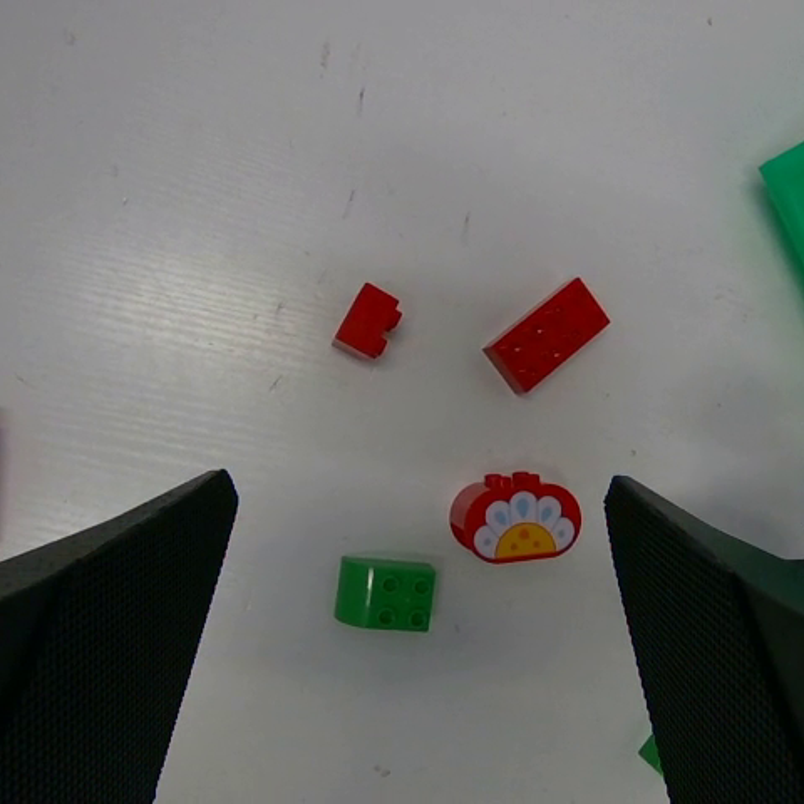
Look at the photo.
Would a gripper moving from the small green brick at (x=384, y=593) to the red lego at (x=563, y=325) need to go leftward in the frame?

no

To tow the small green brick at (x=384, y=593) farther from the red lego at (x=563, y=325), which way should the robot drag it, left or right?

left

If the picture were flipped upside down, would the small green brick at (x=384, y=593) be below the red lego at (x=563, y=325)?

no

